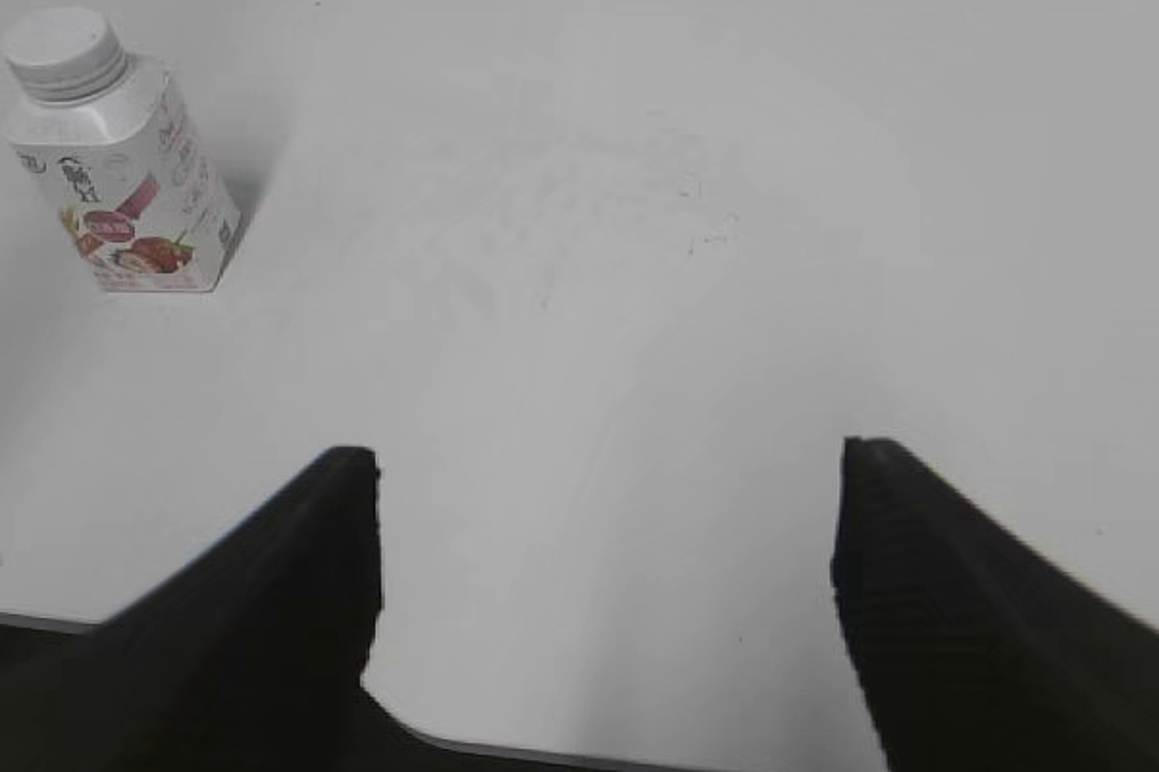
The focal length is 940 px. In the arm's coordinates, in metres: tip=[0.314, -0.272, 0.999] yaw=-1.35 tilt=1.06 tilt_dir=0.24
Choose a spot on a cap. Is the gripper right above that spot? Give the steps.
Cap: pixel (66, 52)
Going straight down, the gripper lands: below the picture
Error right in the picture: about -0.202 m
Error up in the picture: about 0.242 m
Picture right, in the arm's axes = (cos(yaw), sin(yaw)) = (cos(-1.35), sin(-1.35)) = (0.219, -0.976)
Picture up, in the arm's axes = (-sin(yaw), cos(yaw)) = (0.976, 0.219)
Move = error right * picture right + error up * picture up = -0.202 * (0.219, -0.976) + 0.242 * (0.976, 0.219) = (0.192, 0.250) m
Target = tip + move = (0.314, -0.272) + (0.192, 0.250) = (0.506, -0.022) m
Distance to move = sqrt(0.192^2 + 0.250^2) = 0.315 m
Lined up (within 0.02 m)? 0.315 >= 0.02, so no
